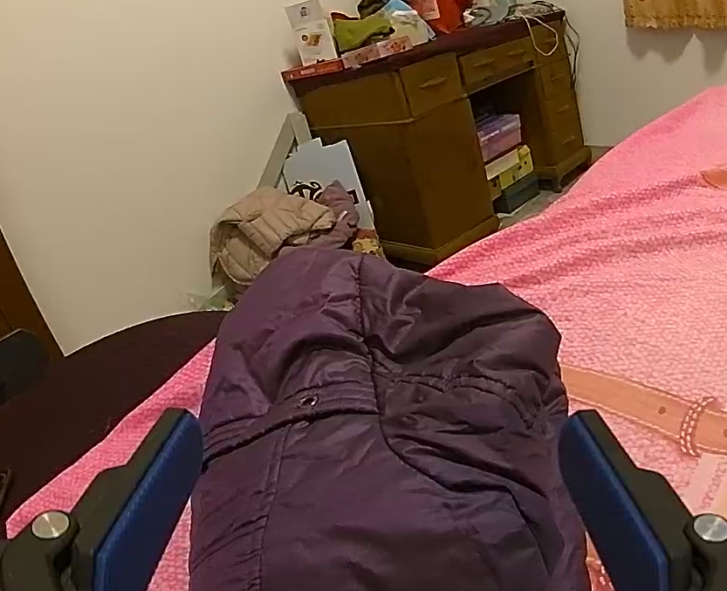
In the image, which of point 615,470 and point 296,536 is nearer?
point 615,470

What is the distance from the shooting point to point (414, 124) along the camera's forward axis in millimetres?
1563

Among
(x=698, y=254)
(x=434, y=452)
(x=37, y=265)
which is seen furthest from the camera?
(x=37, y=265)

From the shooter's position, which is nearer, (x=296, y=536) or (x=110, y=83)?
(x=296, y=536)

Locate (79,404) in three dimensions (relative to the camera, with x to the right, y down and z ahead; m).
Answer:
(-0.332, 0.131, 0.561)

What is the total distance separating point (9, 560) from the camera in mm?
67

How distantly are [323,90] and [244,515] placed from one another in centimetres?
168.8

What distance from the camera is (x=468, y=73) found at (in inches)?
66.38

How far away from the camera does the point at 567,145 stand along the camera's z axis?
210.6 centimetres

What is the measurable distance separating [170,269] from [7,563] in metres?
1.74

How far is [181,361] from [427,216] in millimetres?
1217

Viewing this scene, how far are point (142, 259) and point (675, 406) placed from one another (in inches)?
64.19

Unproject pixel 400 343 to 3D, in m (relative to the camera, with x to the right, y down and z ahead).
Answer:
(0.019, 0.025, 0.282)

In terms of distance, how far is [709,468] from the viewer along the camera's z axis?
264 mm

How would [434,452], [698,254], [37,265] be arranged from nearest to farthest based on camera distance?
[434,452]
[698,254]
[37,265]

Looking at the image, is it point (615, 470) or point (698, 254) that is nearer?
point (615, 470)

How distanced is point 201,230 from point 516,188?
1191 millimetres

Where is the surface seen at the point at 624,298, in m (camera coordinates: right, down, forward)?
(0.231, 0.005, 0.440)

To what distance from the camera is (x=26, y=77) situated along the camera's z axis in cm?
127.3

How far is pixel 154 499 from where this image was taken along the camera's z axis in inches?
3.77

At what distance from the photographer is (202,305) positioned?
1.76m

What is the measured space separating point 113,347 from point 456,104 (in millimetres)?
1353

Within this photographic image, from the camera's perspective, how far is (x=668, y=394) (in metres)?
0.33
